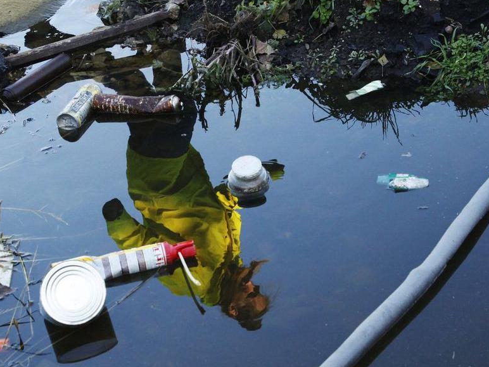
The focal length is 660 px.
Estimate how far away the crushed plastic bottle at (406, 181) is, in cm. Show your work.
Edge pixels: (376, 181), (429, 181)
True span ≈ 29.6 cm
Span in the image = 429 − 376 = 53 px
Depth = focal length × true span ÷ span in the image = 660 × 29.6 ÷ 53 = 368.6 cm
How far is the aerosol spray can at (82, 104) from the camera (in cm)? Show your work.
Edge pixels: (99, 84), (62, 131)
True span ≈ 40.2 cm
Span in the image = √((99 − 62)² + (131 − 84)²) = 60 px
Depth = focal length × true span ÷ span in the image = 660 × 40.2 ÷ 60 = 442.2 cm
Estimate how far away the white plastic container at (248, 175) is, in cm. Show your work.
Edge pixels: (248, 154), (248, 200)
True span ≈ 25.4 cm
Span in the image = 200 − 154 = 46 px
Depth = focal length × true span ÷ span in the image = 660 × 25.4 ÷ 46 = 364.4 cm
